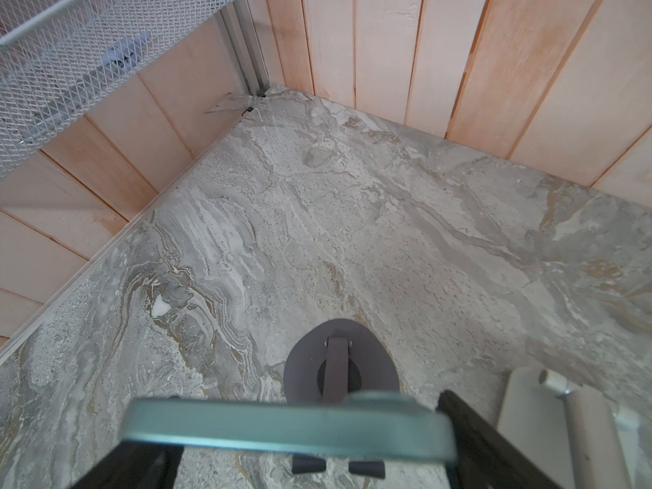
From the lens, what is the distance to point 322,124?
344mm

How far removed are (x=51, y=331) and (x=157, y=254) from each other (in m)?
0.122

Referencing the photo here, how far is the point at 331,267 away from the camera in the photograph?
25.2 centimetres

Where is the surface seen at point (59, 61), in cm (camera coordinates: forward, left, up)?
(17.6, 17.9, 11.5)

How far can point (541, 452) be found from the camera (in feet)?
0.580

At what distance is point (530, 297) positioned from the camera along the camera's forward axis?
221mm

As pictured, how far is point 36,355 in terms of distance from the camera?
247 mm

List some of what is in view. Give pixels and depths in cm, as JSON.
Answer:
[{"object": "dark grey phone stand", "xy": [308, 360], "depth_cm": 21.5}]

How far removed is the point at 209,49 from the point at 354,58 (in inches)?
7.73

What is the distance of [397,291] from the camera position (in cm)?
23.5

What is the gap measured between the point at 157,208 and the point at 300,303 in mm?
212

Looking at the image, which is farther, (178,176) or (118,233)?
(178,176)

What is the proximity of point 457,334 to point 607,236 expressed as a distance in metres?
0.147

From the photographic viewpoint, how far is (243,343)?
229 millimetres

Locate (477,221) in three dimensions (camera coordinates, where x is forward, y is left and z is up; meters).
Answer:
(0.256, -0.135, 0.019)

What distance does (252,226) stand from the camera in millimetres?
284

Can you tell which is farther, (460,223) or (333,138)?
(333,138)

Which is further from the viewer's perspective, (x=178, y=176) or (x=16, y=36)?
(x=178, y=176)
